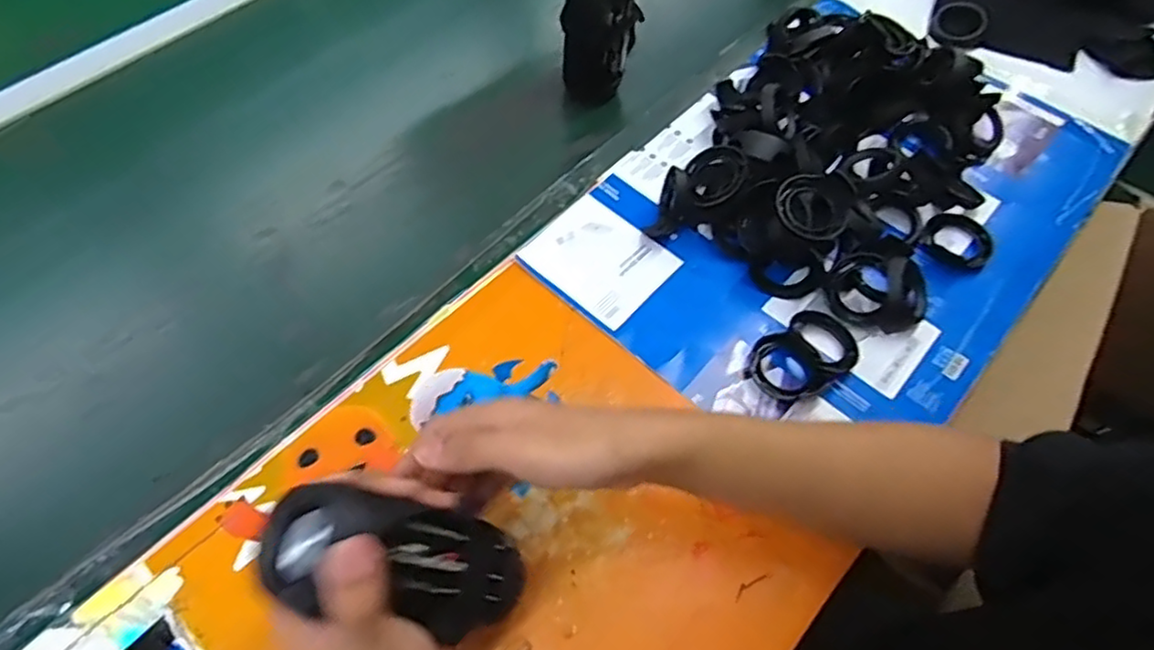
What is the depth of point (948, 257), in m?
0.606
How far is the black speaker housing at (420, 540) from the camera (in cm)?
36.3
